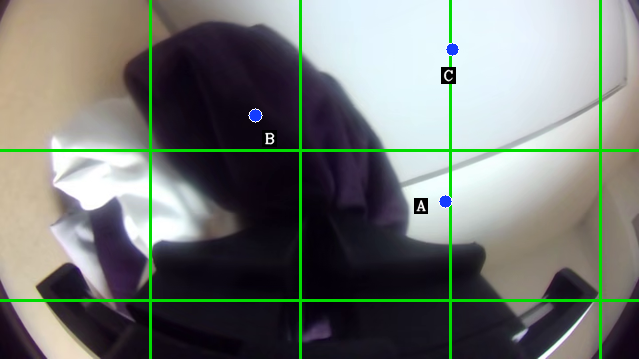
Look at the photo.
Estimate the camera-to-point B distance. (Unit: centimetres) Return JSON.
{"result_cm": 11.2}
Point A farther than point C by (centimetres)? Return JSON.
{"result_cm": 27.6}
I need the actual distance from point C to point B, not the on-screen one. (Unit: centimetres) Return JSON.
{"result_cm": 41.9}
